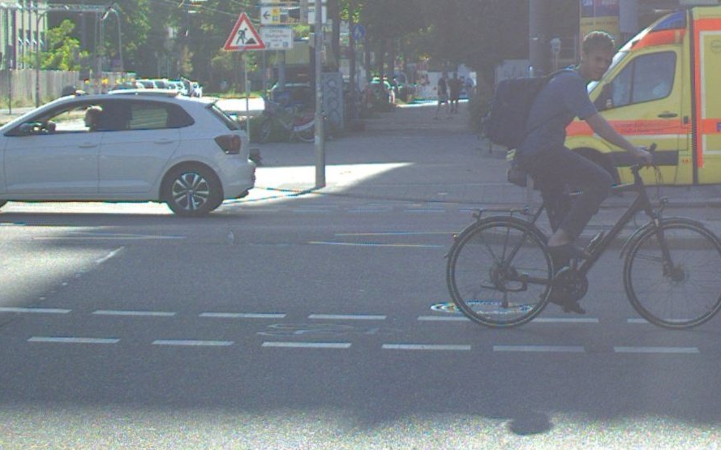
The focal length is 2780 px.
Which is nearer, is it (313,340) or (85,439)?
(85,439)

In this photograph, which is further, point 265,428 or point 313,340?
point 313,340

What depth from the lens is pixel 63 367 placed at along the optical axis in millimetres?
15181

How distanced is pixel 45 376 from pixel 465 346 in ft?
9.70

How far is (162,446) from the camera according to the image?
478 inches

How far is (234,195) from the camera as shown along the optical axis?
32.0 m

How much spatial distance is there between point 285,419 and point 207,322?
498 centimetres

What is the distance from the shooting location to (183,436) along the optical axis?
12.4 m

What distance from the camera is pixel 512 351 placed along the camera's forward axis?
1652 cm

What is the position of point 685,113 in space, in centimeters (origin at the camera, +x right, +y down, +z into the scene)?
(436, -148, 3709)

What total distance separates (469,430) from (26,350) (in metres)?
4.04

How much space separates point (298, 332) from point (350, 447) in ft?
17.0

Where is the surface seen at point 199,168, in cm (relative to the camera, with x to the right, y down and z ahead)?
(-186, -65, 3213)

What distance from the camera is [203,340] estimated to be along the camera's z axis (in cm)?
1688

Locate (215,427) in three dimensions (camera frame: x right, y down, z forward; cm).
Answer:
(-66, 92, 1276)

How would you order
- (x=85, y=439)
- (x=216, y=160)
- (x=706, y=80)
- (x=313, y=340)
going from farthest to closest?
(x=706, y=80)
(x=216, y=160)
(x=313, y=340)
(x=85, y=439)

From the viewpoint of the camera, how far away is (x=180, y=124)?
32.5 meters

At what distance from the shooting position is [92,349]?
16.3 metres

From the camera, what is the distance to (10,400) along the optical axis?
44.9ft

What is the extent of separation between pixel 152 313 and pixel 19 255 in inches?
224

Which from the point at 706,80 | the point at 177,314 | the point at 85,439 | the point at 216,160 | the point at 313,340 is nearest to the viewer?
the point at 85,439

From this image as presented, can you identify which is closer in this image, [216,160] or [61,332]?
[61,332]

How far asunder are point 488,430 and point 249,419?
1145 mm
